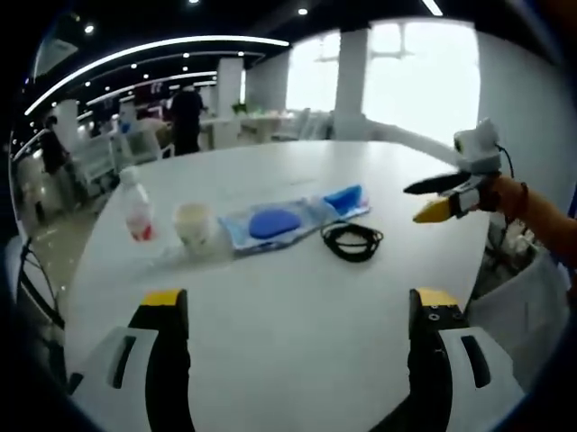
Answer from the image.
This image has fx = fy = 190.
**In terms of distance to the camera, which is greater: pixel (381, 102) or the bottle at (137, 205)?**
Pixel (381, 102), it's more distant.

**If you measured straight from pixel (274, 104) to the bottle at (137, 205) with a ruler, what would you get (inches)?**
Around 203 inches.

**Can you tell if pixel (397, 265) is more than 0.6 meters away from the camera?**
No.

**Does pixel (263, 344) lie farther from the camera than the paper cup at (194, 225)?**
No.

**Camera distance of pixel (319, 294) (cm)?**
I'd say 26 centimeters.

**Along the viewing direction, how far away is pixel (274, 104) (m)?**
4.51 meters or so.

